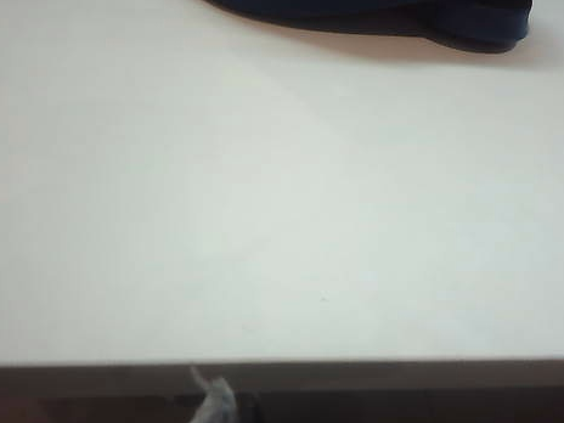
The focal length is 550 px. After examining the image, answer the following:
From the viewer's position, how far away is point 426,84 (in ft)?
1.06

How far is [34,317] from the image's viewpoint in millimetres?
189

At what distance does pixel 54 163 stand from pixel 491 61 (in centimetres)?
27.0

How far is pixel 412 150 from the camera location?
28.1cm

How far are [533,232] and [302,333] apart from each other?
126 millimetres

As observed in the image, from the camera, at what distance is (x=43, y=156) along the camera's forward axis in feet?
0.79

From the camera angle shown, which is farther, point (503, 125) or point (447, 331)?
point (503, 125)

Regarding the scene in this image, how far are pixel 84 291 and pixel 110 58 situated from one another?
147 mm

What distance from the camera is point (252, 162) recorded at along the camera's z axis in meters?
0.26

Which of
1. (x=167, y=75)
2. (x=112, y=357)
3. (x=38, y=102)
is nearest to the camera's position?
(x=112, y=357)

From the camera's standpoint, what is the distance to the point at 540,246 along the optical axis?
25.0 cm

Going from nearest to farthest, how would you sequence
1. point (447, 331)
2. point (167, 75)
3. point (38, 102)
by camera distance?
point (447, 331) → point (38, 102) → point (167, 75)

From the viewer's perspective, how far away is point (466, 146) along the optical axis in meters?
0.29

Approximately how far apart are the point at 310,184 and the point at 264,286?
61 millimetres

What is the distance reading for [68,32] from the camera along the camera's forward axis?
0.30m

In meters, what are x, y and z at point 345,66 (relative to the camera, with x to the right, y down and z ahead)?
(0.038, -0.086, 0.324)

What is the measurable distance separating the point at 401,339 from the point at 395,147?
110 millimetres

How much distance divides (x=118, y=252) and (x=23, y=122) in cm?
8.7

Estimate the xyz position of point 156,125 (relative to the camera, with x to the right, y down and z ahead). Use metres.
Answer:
(-0.060, -0.041, 0.264)

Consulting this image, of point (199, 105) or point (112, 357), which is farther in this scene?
point (199, 105)

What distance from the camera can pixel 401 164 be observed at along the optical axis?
27.2 cm

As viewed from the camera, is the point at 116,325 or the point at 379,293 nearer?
the point at 116,325

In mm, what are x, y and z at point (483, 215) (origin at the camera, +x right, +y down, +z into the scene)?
(94, 2, 257)
